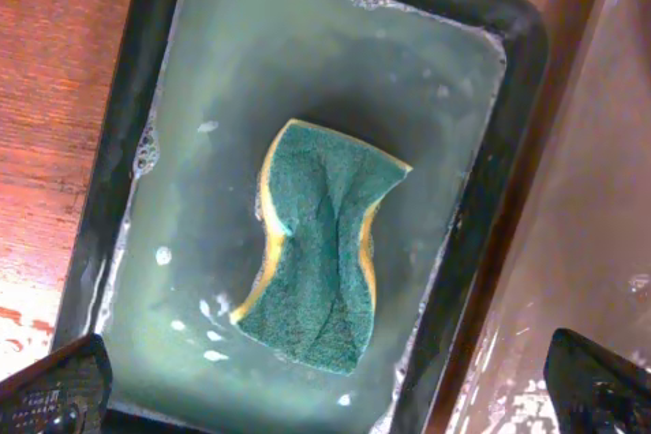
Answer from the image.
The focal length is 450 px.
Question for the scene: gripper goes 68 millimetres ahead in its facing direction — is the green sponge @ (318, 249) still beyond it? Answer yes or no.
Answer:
Yes.
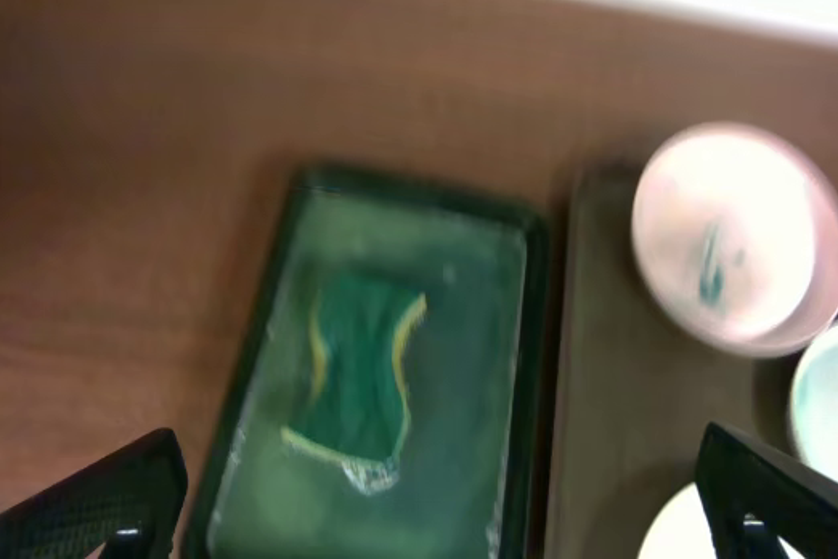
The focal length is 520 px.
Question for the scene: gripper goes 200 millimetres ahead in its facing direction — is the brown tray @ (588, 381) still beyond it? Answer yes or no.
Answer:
Yes.
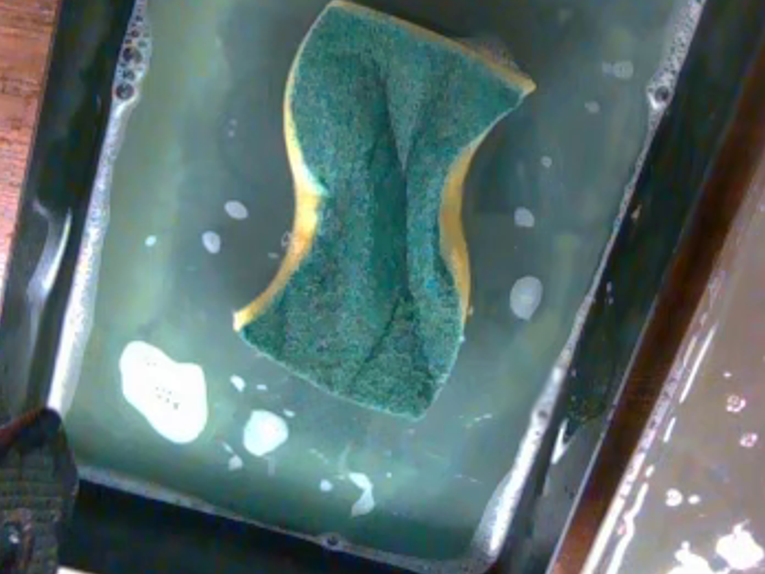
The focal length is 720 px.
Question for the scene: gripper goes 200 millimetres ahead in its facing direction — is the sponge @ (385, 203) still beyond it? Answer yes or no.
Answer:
No.
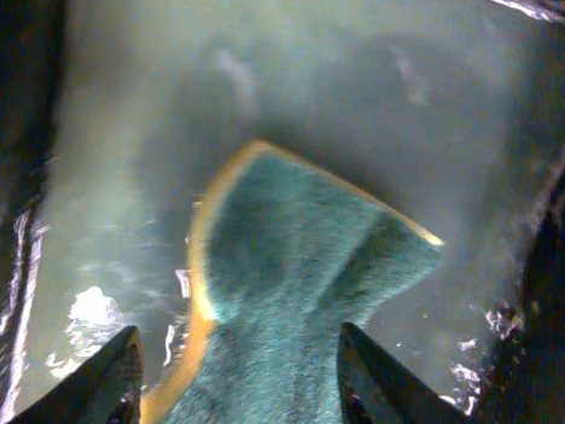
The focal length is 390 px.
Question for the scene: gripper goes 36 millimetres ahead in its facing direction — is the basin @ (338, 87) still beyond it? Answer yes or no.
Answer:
Yes.
